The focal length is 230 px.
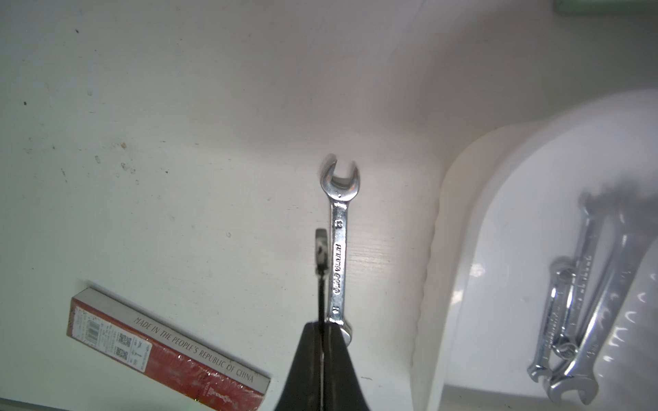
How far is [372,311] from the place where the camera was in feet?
0.61

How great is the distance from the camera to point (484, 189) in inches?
3.53

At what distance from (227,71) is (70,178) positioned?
0.16 m

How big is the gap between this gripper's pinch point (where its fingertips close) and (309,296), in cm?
9.9

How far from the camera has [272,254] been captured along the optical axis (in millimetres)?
183

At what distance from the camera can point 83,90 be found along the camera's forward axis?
16.3cm

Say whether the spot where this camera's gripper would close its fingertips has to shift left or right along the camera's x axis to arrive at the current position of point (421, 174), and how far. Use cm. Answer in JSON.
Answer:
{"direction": "right", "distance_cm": 6.2}

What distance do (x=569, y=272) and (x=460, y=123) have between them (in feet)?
0.40

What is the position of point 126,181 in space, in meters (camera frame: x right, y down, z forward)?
(-0.156, -0.016, 0.180)

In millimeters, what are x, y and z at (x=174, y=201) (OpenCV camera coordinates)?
(-118, -1, 180)

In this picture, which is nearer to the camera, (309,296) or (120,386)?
(309,296)

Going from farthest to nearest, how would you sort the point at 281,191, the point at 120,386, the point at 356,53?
1. the point at 120,386
2. the point at 281,191
3. the point at 356,53

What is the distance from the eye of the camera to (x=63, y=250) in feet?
0.68

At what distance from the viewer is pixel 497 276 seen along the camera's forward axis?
0.16m

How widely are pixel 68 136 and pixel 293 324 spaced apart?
0.23 m

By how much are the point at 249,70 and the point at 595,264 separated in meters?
0.25

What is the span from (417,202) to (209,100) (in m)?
0.15

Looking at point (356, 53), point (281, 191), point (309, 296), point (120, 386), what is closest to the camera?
point (356, 53)

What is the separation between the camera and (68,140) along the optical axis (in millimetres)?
176

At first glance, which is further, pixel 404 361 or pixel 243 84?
pixel 404 361

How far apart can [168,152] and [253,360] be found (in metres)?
0.19

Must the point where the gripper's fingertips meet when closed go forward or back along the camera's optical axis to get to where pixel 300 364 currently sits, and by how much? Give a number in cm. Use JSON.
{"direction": "back", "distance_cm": 2.5}

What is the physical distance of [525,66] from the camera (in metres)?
0.13

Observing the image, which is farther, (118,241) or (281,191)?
(118,241)

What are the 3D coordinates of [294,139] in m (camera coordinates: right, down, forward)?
(-0.021, -0.040, 0.154)

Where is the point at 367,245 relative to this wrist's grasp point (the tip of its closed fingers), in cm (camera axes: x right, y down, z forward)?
(3.0, -2.1, 7.5)

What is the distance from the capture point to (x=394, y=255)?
6.70 inches
